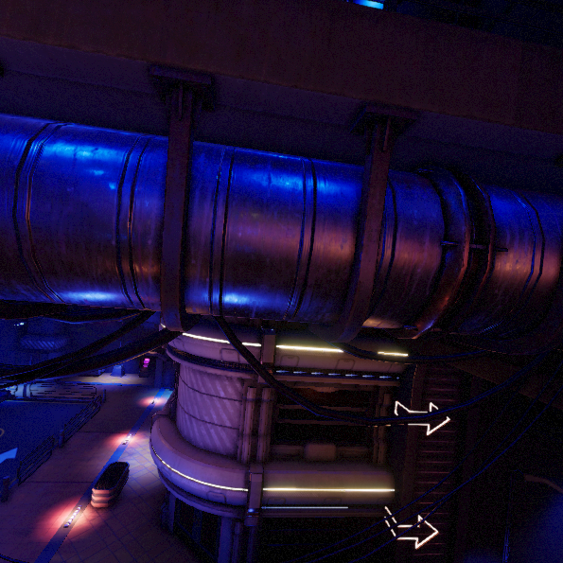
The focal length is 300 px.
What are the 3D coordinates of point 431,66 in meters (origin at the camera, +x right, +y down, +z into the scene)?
(1.11, -1.59, 2.30)

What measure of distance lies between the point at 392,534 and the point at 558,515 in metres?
6.61

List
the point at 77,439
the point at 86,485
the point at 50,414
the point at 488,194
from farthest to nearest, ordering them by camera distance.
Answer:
the point at 50,414
the point at 77,439
the point at 86,485
the point at 488,194

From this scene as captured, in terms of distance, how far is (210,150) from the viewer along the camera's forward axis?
2649 millimetres

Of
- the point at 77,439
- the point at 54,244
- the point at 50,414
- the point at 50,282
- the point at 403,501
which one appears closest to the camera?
the point at 54,244

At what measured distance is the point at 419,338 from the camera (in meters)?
3.44

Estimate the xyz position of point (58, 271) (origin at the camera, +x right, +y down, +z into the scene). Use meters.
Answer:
(-1.79, -0.08, 2.41)

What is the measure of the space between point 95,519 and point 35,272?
629 inches

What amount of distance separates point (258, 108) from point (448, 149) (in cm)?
188

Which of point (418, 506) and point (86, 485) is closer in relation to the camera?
point (418, 506)

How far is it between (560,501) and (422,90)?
1606 centimetres

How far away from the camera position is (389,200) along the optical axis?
268 cm

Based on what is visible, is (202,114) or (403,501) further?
(403,501)

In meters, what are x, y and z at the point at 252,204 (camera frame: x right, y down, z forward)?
(-0.24, -0.61, 2.44)

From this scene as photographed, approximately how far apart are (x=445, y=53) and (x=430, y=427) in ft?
36.3

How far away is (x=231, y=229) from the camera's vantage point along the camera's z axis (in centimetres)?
242

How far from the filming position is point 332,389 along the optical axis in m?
11.1

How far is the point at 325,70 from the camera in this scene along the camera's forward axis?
2.19 metres

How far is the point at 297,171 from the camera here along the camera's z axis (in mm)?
2665

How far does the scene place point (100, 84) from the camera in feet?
7.58

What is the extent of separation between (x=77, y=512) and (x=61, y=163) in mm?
17074

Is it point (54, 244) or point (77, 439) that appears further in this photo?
point (77, 439)

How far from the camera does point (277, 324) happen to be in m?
10.4
